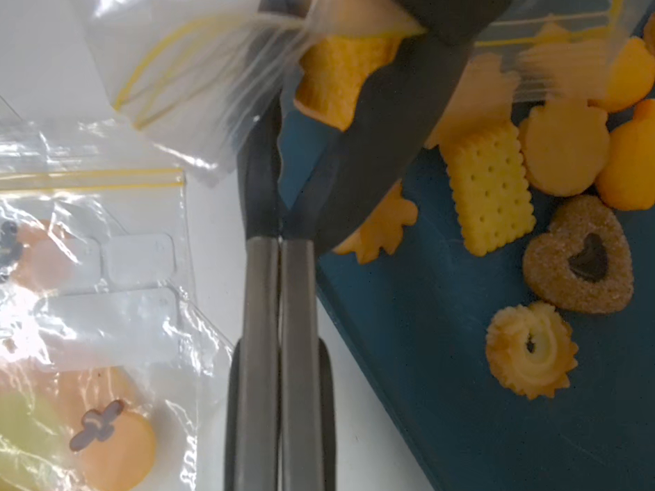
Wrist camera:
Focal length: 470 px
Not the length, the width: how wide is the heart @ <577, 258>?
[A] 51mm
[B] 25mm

A

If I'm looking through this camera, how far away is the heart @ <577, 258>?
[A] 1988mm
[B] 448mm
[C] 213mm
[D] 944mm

C

